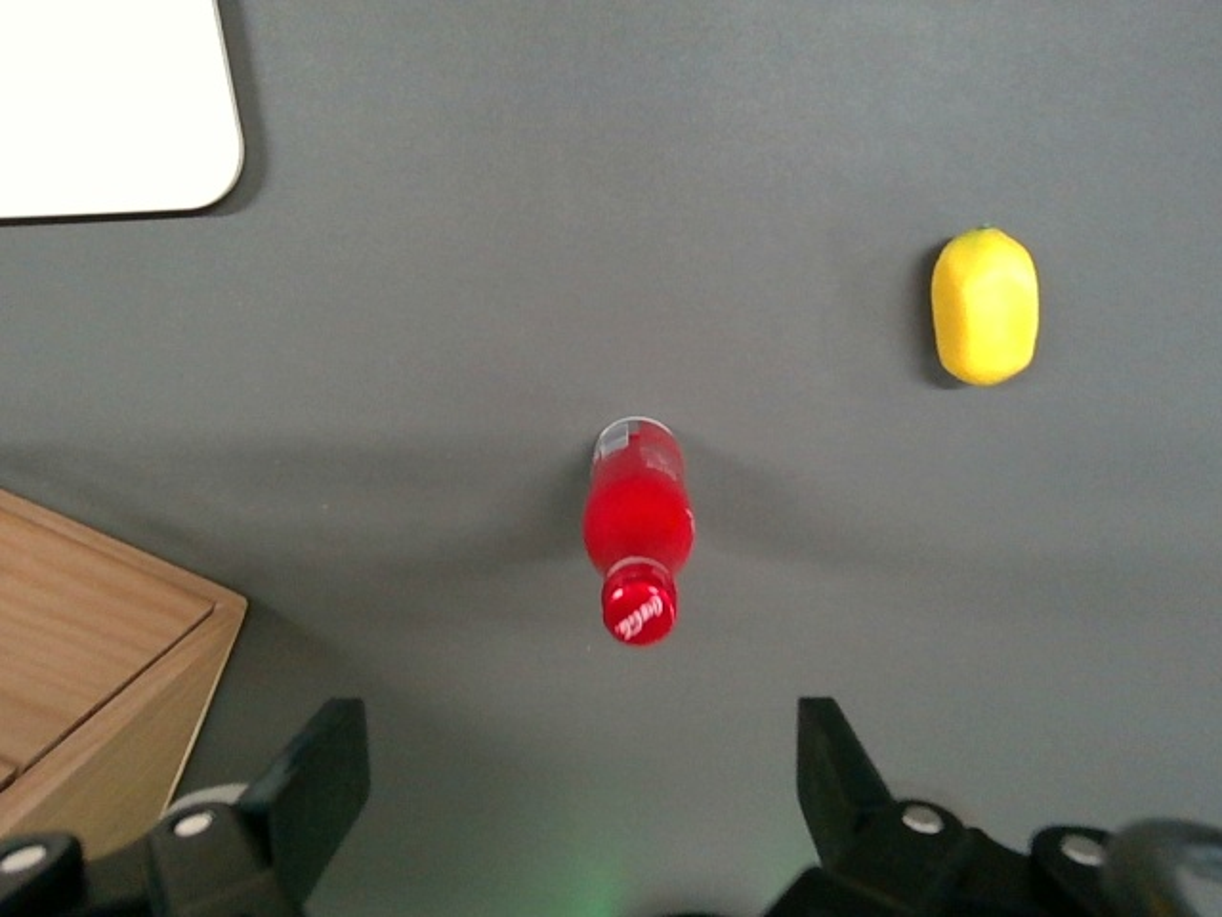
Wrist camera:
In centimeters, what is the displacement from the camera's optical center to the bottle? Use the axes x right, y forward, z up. 0.8, 30.8, -2.8
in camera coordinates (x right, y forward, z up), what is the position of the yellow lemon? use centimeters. 18.2, 36.8, 8.5
